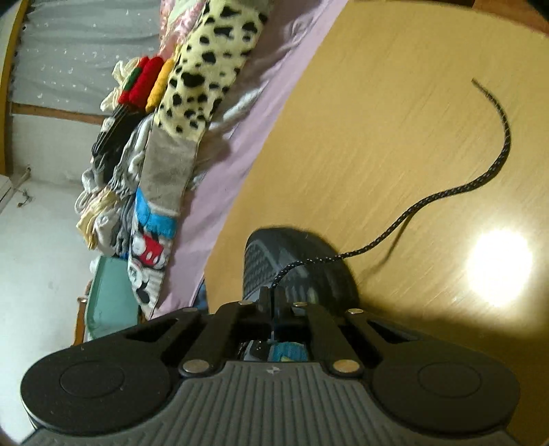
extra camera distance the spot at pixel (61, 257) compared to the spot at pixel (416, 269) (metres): 1.394
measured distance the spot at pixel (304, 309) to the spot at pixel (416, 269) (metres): 0.108
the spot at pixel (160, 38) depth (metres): 1.140
